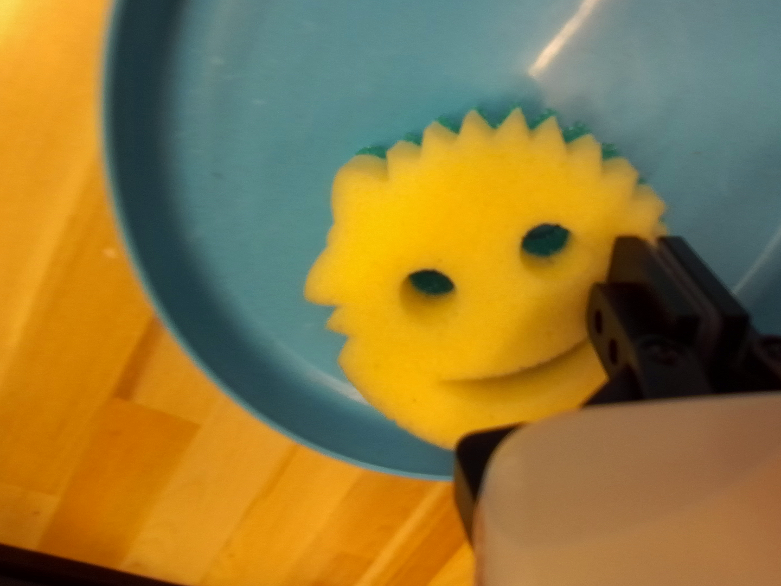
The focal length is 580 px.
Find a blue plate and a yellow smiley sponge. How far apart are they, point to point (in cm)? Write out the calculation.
Blue plate: at (757, 98), depth ≈ 19.3 cm
Yellow smiley sponge: at (482, 216), depth ≈ 15.0 cm
Gap across the image ≈ 10.8 cm
Depth gap = 19.3 - 15.0 = 4.3 cm
Total distance = √(gap across the image² + depth gap²) = √(10.8² + 4.3²) = 11.6 cm
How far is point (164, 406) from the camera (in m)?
0.222
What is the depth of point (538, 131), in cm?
14.3
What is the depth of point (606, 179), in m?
0.146
